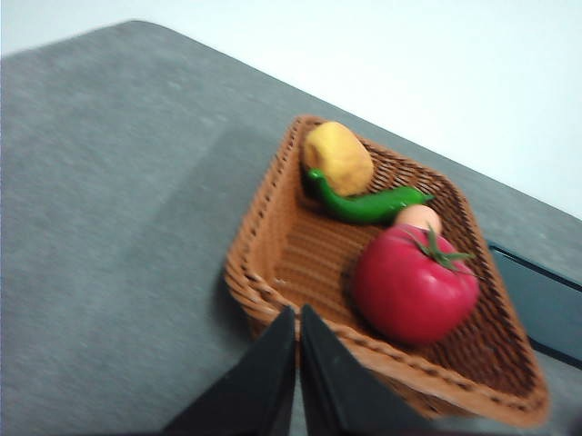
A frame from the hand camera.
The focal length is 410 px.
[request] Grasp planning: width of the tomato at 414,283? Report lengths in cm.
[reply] About 7.4cm, judging by the image.
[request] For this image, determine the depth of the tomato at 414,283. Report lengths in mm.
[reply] About 252mm.
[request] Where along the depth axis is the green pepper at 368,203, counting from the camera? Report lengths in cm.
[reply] I'd estimate 39.3cm.
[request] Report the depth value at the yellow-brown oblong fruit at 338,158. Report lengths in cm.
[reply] That's 35.7cm.
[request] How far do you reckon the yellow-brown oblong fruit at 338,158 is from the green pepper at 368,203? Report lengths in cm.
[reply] Estimated: 6.2cm.
